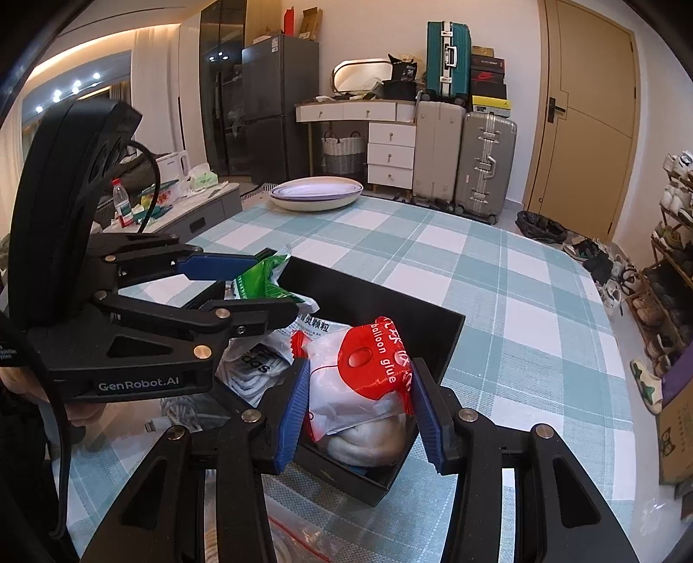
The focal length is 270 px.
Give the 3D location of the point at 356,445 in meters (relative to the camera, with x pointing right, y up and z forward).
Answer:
(-0.001, -0.067, 0.110)

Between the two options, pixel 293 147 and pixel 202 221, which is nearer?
pixel 202 221

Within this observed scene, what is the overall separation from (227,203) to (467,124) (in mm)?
1435

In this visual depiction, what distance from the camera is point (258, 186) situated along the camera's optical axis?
7.065ft

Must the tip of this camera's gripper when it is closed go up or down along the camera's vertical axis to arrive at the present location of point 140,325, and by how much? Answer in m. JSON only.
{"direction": "up", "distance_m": 0.026}

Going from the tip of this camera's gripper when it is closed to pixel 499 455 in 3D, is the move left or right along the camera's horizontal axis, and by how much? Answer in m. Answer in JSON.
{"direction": "right", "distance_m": 0.036}

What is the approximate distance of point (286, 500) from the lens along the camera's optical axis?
0.132 m

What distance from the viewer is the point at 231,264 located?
16.3 centimetres

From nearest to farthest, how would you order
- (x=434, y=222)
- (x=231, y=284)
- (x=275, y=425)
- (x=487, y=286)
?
(x=275, y=425) < (x=231, y=284) < (x=487, y=286) < (x=434, y=222)

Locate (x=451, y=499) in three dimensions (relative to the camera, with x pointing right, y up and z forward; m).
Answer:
(0.061, -0.132, 0.133)

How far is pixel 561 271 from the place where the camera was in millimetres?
354

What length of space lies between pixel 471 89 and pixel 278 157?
1624mm

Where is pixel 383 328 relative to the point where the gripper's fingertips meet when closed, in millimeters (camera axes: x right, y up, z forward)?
(11, 22, 2)

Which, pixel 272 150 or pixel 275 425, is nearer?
pixel 275 425

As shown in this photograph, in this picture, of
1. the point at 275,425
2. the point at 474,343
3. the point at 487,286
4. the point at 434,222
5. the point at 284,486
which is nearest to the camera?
the point at 275,425

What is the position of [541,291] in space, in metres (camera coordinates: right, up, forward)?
(0.254, 0.012, 0.309)

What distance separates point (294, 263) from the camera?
0.217 meters

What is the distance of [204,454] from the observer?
0.060 m

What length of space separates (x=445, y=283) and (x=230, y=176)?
3.002m

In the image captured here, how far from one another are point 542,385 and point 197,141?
11.592ft

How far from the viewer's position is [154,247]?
138mm

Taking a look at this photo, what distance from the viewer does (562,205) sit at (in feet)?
5.308

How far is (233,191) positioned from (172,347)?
113.6 centimetres

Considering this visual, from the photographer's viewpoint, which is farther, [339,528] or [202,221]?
[202,221]

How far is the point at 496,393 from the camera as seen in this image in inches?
7.78

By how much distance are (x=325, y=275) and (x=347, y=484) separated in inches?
5.81

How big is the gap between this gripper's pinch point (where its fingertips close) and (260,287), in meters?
0.085
